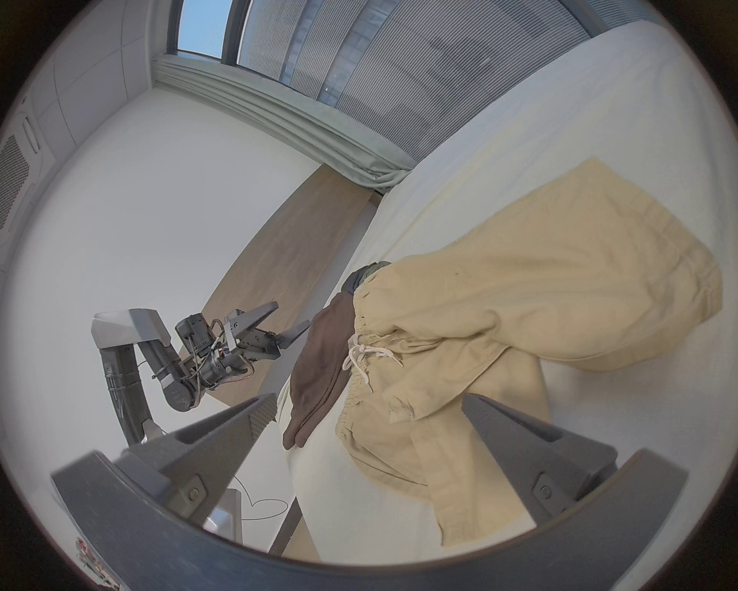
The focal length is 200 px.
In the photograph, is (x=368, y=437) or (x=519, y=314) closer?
(x=519, y=314)

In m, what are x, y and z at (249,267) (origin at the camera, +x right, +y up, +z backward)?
(-0.560, 0.139, -0.857)

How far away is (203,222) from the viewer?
2.669 ft

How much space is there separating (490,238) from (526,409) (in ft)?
0.581

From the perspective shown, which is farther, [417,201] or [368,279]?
[417,201]

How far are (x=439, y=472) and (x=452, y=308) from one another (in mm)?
154

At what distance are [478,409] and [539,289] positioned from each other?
4.86 inches

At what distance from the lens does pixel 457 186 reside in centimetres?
41.1

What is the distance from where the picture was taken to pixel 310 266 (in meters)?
0.977

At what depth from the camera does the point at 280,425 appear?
24.55 inches

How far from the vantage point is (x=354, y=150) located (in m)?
1.011

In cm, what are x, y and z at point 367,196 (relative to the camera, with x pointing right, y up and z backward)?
(0.2, 64.9, -120.4)

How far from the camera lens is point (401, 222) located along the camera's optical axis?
0.630 m

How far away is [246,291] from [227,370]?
2.114 feet

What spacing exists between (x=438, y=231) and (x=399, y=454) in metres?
0.385

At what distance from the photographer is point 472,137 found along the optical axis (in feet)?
1.644

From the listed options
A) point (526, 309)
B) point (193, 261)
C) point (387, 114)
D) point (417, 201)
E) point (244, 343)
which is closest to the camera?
point (526, 309)

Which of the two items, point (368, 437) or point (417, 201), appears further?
point (417, 201)

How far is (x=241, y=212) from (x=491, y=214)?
3.674 feet

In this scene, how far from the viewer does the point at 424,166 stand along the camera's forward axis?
823 millimetres

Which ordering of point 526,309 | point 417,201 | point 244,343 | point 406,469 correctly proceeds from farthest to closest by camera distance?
1. point 417,201
2. point 244,343
3. point 406,469
4. point 526,309

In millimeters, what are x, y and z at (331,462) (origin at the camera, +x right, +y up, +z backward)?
(-60, -275, -271)

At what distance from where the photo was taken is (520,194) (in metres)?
0.225
